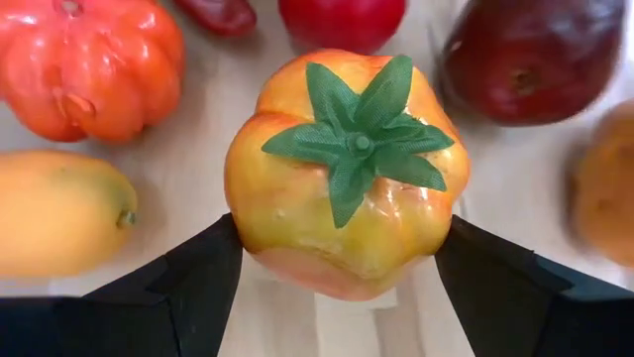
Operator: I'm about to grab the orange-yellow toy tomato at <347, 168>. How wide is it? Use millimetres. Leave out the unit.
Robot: 63
